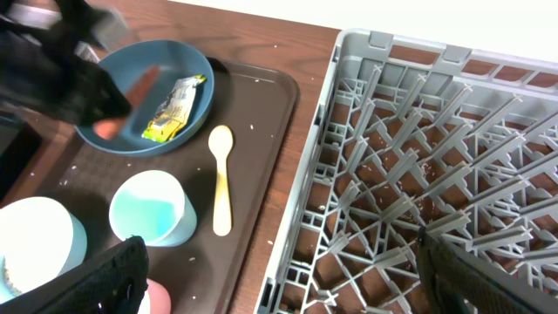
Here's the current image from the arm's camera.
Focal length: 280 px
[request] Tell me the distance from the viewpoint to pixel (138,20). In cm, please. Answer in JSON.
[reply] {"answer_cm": 54}
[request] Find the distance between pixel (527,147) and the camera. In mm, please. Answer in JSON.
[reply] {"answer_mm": 378}
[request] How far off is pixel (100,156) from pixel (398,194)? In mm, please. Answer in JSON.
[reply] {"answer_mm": 417}
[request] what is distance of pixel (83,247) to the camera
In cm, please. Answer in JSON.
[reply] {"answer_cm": 34}
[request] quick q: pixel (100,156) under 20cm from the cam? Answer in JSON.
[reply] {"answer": false}
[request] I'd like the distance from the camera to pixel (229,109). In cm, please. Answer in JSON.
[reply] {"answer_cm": 44}
